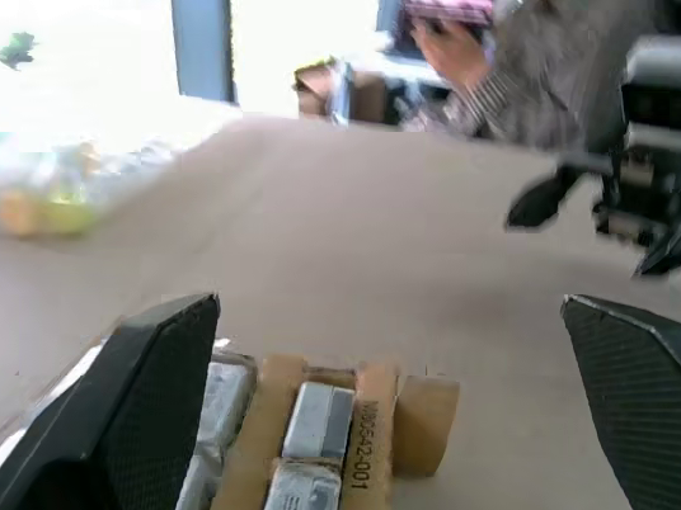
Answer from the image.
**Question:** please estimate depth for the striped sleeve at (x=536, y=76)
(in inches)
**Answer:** roughly 37.3 inches

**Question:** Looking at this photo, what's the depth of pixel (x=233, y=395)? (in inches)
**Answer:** roughly 7.7 inches

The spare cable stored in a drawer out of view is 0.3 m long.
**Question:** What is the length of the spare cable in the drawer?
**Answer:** 0.3 m

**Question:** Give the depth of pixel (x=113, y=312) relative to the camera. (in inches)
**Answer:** roughly 11.9 inches

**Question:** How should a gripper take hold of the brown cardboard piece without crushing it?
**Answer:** Gently, with a light grip

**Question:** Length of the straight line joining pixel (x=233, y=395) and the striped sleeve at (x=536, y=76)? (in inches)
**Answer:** roughly 37.1 inches

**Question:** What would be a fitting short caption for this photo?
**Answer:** Robot gripper above a cardboard-packed tabletop

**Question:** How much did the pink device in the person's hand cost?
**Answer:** Can't tell from the photo

